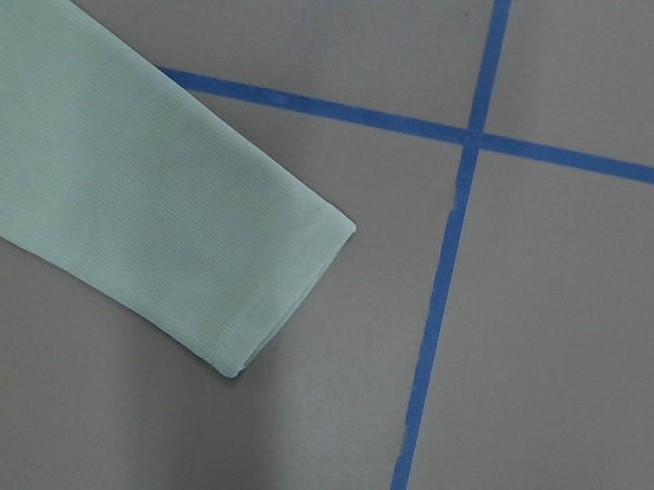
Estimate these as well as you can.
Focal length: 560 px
From where the picture was taken, the spot at (27, 391) is about 35.8 centimeters away.
The distance between the lens and the spot at (90, 131) is 34.2 centimeters.
From where the picture was taken, the spot at (364, 116) is about 33.9 centimeters away.
As the crow flies, the spot at (144, 288) to the spot at (90, 131) is 10.1 centimeters.
The picture puts the spot at (107, 423) at a depth of 36.0 centimeters.
The estimated depth of the spot at (197, 412) from the camera is 35.9 centimeters.
The camera's distance to the spot at (144, 288) comes out to 35.0 centimeters.
